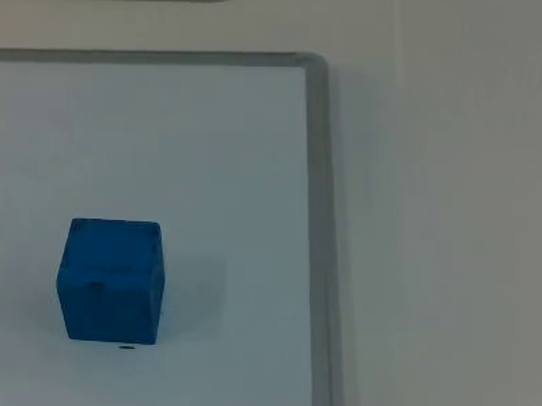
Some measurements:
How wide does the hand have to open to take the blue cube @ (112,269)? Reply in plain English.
The real width of the blue cube @ (112,269) is roughly 5.8 centimeters.

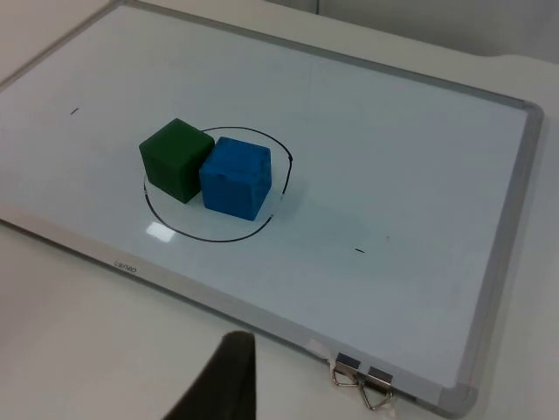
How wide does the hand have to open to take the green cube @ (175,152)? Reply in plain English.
The real width of the green cube @ (175,152) is roughly 5.8 centimeters.

